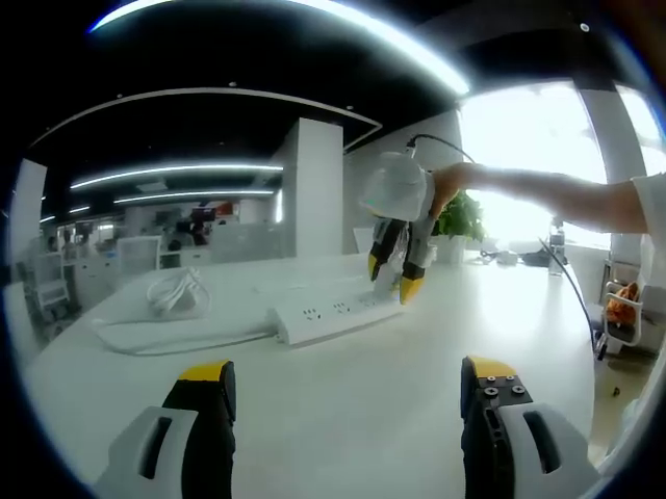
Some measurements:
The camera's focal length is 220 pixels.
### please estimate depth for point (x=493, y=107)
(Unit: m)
Looks like 1.520 meters.

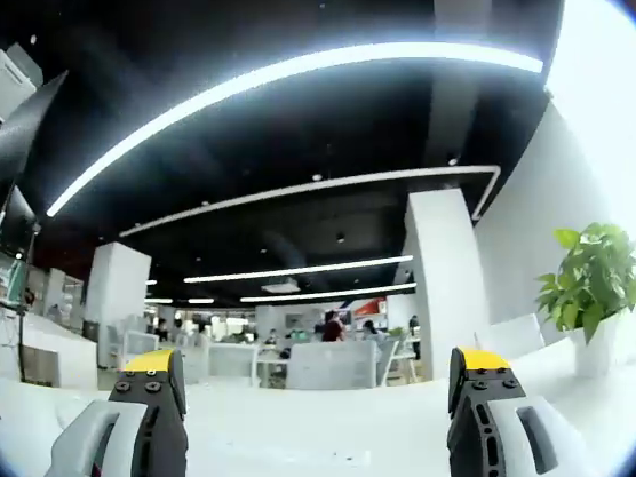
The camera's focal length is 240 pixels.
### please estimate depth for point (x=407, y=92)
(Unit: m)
Looks like 1.773 meters.

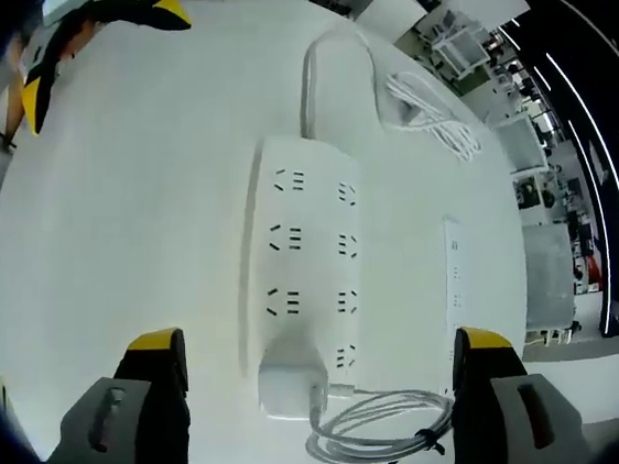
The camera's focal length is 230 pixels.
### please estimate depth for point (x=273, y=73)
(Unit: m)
Looks like 0.232 meters.

